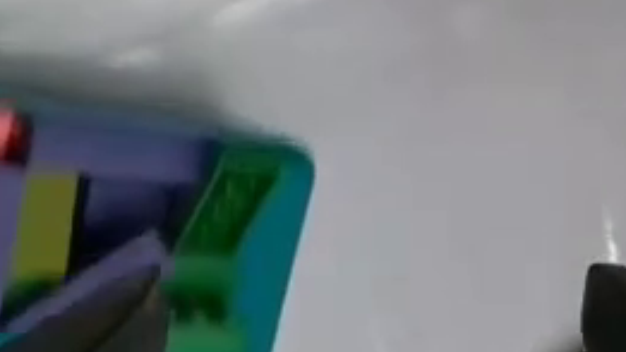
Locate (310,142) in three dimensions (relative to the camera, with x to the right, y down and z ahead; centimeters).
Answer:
(-0.2, -1.9, 43.3)

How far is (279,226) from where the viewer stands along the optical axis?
0.368 metres

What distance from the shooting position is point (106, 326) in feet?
0.268

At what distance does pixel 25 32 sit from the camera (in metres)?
0.340

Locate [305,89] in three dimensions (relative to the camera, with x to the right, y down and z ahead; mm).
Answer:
(-4, -46, 421)

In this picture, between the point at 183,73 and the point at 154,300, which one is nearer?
the point at 154,300

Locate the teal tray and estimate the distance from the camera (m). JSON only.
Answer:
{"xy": [274, 228], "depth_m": 0.369}

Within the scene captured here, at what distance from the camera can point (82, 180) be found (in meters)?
0.344

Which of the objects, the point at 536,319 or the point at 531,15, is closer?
the point at 531,15

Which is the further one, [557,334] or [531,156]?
[557,334]

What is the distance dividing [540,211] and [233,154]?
0.918 feet

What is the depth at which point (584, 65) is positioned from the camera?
0.518 m

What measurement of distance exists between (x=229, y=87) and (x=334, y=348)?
18.7cm

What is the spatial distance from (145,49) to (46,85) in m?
0.049

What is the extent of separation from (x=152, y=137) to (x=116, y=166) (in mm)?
19

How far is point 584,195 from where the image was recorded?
559mm

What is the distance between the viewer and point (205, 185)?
34.9 cm

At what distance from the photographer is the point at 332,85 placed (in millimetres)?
428
